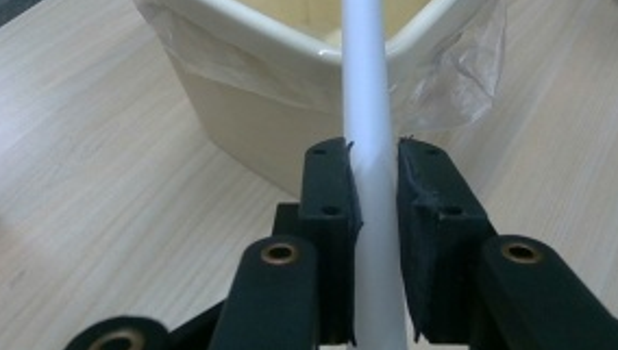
### Tell me if the spot at pixel 329,281 is nearer to the camera than 5 cm. (Y/N)
N.

### Let me know the depth of the spot at pixel 286,248. Measure in centimeters.
7.4 cm.

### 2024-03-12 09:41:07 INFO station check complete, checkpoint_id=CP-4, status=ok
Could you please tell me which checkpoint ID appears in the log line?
CP-4

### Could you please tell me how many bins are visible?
There is one bin.

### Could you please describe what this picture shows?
A black robotic gripper holds a white tube in front of a cream-coloured bin with a clear plastic liner, on a light wood-grain surface.

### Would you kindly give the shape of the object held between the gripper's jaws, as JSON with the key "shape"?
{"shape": "cylindrical"}

